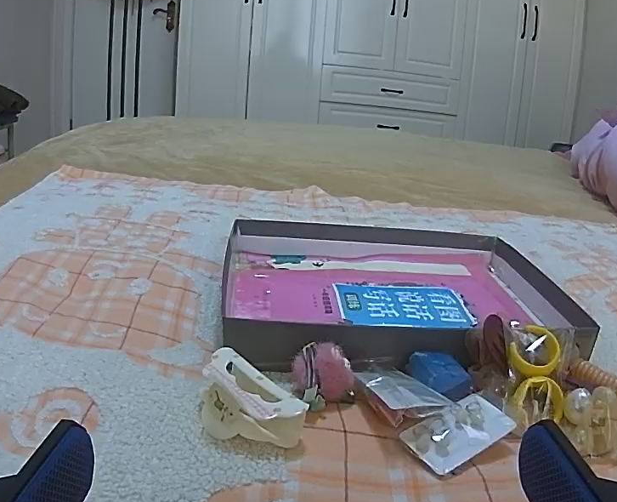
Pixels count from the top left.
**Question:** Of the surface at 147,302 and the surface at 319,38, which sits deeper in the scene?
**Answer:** surface at 319,38

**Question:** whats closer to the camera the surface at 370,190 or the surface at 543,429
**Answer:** surface at 543,429

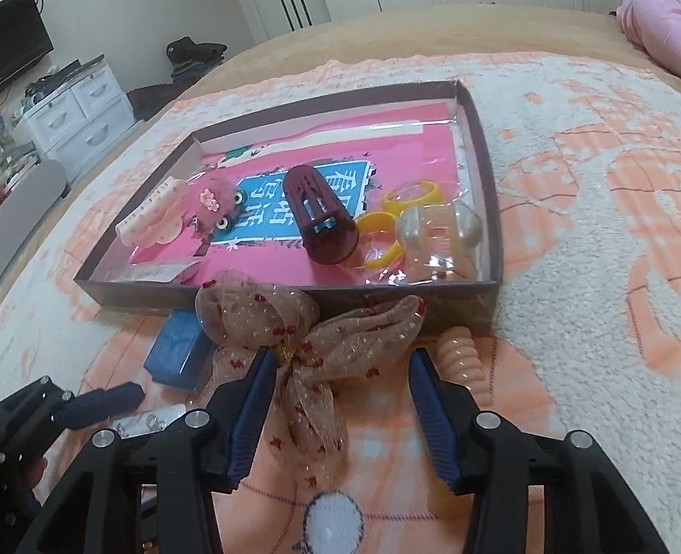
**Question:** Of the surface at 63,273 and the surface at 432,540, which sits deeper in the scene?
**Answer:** surface at 63,273

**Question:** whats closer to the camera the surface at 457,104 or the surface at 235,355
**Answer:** surface at 235,355

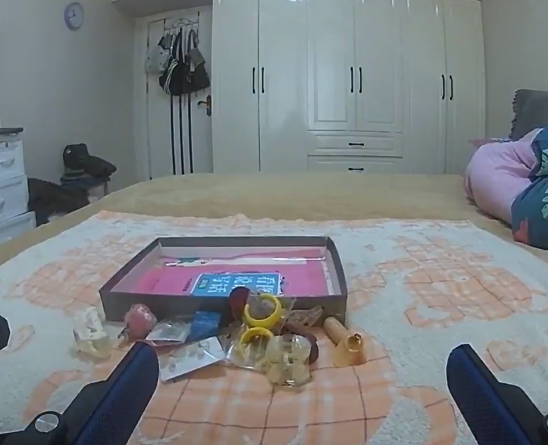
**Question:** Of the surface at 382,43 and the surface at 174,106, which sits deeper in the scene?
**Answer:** surface at 174,106

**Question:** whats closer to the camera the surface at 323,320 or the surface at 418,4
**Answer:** surface at 323,320

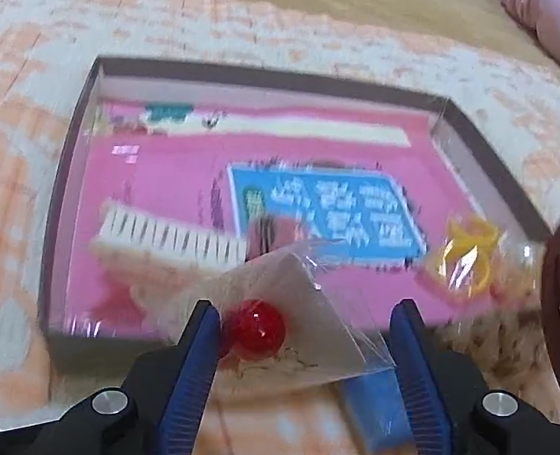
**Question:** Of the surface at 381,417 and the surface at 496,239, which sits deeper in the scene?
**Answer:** surface at 496,239

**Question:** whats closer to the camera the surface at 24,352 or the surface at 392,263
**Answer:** surface at 24,352

